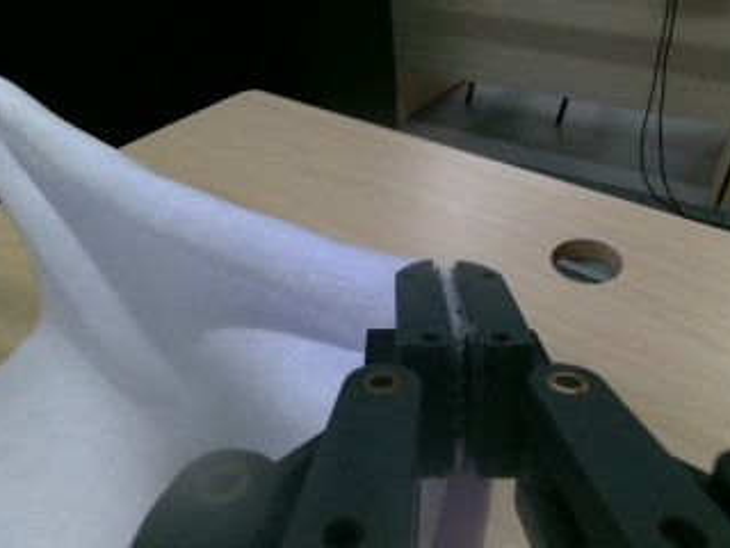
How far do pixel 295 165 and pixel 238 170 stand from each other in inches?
2.46

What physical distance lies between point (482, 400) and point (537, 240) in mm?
318

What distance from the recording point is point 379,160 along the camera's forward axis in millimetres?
501

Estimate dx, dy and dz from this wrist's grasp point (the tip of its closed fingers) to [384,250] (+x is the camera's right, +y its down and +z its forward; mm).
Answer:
(-1, -28, 285)

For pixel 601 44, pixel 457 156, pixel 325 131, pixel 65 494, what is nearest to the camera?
pixel 65 494

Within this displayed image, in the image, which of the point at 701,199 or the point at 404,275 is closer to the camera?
the point at 404,275

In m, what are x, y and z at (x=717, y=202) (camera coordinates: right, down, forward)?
(0.996, -0.204, 1.323)

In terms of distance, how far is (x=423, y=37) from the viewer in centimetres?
166.1

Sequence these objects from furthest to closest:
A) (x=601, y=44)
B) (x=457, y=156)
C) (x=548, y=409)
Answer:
(x=601, y=44)
(x=457, y=156)
(x=548, y=409)

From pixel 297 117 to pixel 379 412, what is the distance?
59.2 centimetres

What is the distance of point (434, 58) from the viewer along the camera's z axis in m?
1.68

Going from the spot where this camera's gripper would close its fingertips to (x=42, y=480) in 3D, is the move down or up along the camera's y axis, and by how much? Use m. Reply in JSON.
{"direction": "down", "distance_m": 0.107}

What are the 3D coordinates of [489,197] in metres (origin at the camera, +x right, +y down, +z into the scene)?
(0.109, -0.067, 0.424)

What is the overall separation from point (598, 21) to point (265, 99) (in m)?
1.04

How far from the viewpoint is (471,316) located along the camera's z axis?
0.09 m

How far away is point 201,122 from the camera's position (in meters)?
0.65

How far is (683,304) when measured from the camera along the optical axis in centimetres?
30.3

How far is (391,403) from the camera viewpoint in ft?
0.21

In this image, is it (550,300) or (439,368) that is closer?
(439,368)

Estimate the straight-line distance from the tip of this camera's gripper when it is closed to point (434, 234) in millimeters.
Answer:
294

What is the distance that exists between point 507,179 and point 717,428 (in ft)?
0.87

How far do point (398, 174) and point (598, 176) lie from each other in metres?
1.31

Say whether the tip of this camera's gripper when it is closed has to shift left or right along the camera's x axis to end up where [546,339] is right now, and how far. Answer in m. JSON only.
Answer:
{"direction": "right", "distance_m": 0.097}

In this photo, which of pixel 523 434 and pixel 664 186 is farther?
pixel 664 186

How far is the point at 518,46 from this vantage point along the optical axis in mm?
1455

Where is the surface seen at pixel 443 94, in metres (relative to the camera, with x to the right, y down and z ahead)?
(0.351, -0.794, 2.173)

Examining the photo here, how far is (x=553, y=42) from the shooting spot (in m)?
1.38
